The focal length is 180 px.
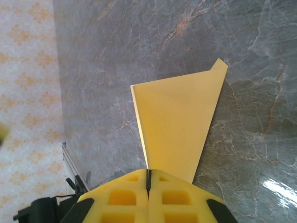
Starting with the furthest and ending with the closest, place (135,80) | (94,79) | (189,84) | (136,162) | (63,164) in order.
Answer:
(63,164) → (94,79) → (136,162) → (135,80) → (189,84)

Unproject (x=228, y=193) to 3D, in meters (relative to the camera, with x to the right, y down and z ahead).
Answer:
(0.058, 0.062, 0.134)

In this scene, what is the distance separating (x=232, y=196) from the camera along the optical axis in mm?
131

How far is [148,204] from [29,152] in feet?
2.427

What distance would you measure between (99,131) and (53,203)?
25.8cm

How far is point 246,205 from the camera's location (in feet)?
0.402

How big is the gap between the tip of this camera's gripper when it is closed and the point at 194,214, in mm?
38

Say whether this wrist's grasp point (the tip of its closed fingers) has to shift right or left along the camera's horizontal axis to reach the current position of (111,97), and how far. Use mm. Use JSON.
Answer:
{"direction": "left", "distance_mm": 60}

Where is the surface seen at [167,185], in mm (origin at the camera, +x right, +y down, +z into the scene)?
(7, 30, 73)

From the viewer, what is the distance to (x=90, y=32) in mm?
316

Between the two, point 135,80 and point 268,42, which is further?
point 135,80

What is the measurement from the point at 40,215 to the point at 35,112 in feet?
1.147

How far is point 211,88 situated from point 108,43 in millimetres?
190

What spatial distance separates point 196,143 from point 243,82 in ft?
0.185

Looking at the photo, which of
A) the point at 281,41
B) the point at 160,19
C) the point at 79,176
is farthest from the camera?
the point at 79,176

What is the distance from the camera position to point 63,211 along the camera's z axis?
436 mm

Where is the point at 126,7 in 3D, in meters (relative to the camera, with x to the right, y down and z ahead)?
(-0.028, -0.120, 0.212)

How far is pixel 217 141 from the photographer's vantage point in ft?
0.443

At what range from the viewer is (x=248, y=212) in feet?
0.402

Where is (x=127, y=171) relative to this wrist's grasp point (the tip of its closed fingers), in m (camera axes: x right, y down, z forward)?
(-0.035, 0.056, 0.176)

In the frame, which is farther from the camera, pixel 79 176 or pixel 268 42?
pixel 79 176

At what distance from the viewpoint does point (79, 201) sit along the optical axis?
2.45 inches

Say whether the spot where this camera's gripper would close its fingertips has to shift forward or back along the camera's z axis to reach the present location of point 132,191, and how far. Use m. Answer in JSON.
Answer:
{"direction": "back", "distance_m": 0.023}

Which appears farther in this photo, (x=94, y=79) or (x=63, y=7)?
(x=63, y=7)

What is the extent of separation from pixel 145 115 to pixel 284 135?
8.7 centimetres

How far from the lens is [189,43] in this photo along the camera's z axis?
0.144 metres

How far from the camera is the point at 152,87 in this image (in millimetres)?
135
